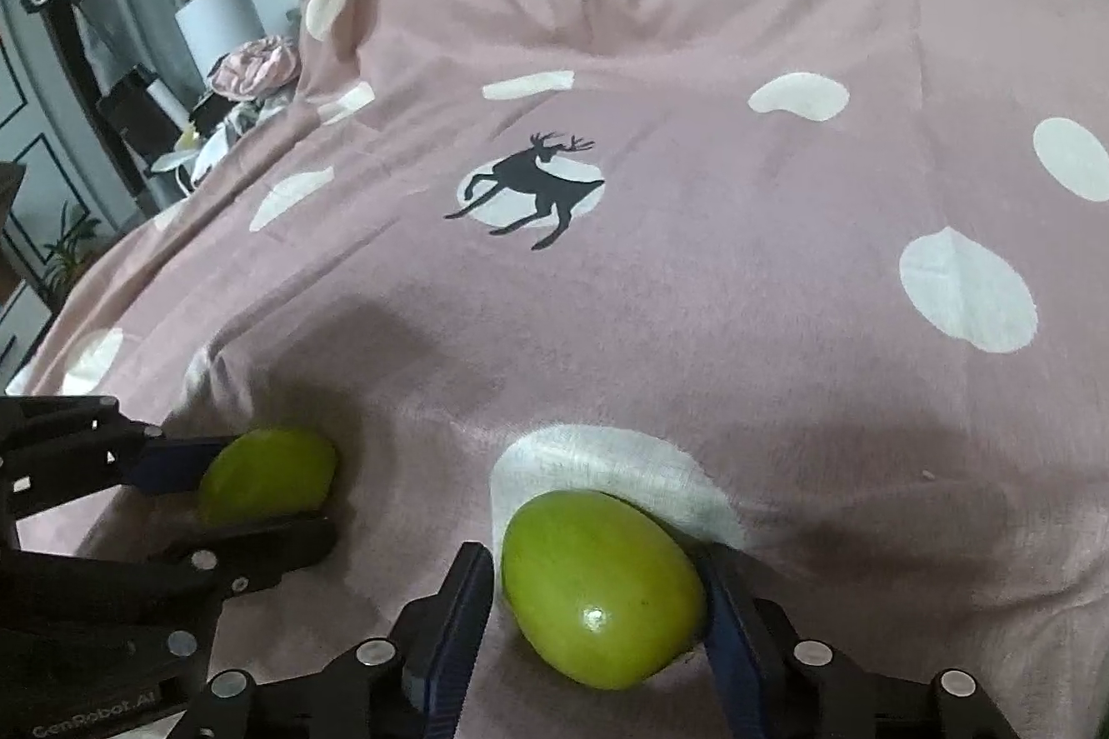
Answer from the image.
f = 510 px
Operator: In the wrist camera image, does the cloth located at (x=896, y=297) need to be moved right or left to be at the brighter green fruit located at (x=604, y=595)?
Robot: left
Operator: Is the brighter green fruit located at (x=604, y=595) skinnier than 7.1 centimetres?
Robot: yes
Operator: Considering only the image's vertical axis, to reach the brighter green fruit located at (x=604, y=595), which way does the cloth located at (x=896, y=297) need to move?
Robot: down
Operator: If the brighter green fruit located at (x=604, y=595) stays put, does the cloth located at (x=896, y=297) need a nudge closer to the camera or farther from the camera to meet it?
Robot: closer
